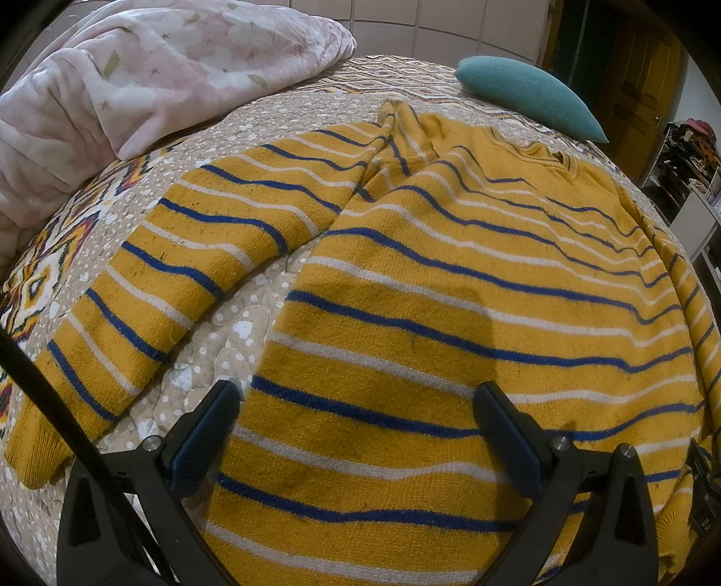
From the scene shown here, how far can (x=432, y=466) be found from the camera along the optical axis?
0.08m

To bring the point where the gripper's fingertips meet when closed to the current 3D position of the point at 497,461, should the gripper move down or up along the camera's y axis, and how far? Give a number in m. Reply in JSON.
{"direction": "down", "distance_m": 0.026}

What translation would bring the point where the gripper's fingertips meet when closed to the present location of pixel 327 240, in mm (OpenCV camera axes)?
(-14, -65, 2)

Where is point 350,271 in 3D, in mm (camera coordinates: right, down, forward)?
(-3, -14, 122)

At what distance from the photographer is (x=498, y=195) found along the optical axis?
0.583 ft

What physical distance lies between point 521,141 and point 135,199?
0.48 metres

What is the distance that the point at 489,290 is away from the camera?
12.5 cm

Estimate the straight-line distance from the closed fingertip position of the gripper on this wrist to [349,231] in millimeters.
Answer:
70

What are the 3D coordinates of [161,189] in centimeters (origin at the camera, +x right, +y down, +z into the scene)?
(-16.9, -9.7, 18.1)

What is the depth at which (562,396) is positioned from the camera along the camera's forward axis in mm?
95

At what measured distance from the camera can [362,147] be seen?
18.5 centimetres

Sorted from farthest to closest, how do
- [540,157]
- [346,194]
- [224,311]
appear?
[540,157]
[346,194]
[224,311]

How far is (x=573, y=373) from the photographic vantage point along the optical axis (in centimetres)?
10.0

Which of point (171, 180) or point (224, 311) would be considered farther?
point (171, 180)

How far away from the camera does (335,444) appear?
8.7 centimetres

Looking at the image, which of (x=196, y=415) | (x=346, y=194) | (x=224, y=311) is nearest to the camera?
(x=196, y=415)

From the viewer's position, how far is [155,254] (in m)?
0.13

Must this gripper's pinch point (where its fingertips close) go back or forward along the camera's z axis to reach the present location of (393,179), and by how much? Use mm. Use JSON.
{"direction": "forward", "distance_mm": 29}

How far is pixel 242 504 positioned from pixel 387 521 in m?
0.05

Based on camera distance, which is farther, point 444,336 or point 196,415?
point 444,336

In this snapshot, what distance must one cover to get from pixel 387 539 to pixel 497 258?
14.1 centimetres

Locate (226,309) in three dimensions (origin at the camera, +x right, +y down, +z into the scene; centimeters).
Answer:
(-6.2, 0.3, 12.2)

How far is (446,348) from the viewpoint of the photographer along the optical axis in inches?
4.25

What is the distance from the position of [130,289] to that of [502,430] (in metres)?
0.18

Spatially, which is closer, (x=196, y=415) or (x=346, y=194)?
(x=196, y=415)

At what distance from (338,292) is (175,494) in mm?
96
